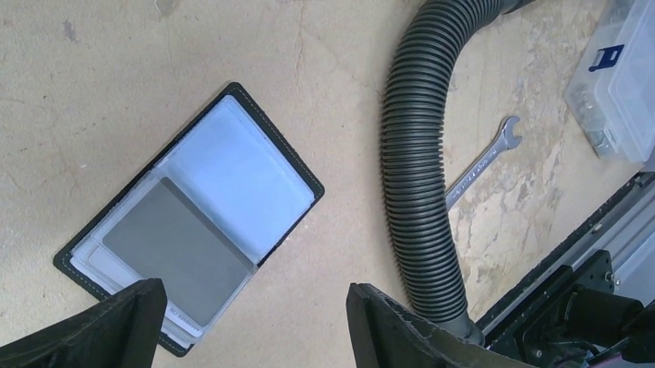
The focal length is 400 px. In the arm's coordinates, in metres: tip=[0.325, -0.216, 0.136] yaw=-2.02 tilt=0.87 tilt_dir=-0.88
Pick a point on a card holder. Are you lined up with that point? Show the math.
Card holder: pixel (189, 230)
Going straight down, the gripper lands at: (181, 250)
Offset right in the image ~ 0.006 m
Offset up in the image ~ 0.013 m
Image right, in the arm's axes = (cos(yaw), sin(yaw)) = (cos(-2.02), sin(-2.02)) = (-0.434, -0.901)
Image up, in the arm's axes = (-sin(yaw), cos(yaw)) = (0.901, -0.434)
Move = offset right * image right + offset up * image up = 0.006 * (-0.434, -0.901) + 0.013 * (0.901, -0.434) = (0.009, -0.011) m
Target = tip + move = (0.325, -0.216) + (0.009, -0.011) = (0.334, -0.227) m
Distance to move = sqrt(0.009**2 + (-0.011)**2) = 0.014 m
Lined up (within 0.02 m)? 0.014 < 0.02, so yes
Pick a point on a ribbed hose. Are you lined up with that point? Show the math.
Ribbed hose: pixel (447, 20)
Going straight down, the gripper lands at: (181, 250)
Offset right in the image ~ 0.195 m
Offset up in the image ~ 0.167 m
Image right, in the arm's axes = (cos(yaw), sin(yaw)) = (cos(-2.02), sin(-2.02)) = (-0.434, -0.901)
Image up, in the arm's axes = (-sin(yaw), cos(yaw)) = (0.901, -0.434)
Move = offset right * image right + offset up * image up = 0.195 * (-0.434, -0.901) + 0.167 * (0.901, -0.434) = (0.066, -0.248) m
Target = tip + move = (0.325, -0.216) + (0.066, -0.248) = (0.391, -0.464) m
Distance to move = sqrt(0.066**2 + (-0.248)**2) = 0.257 m
Lined up (within 0.02 m)? 0.257 >= 0.02, so no
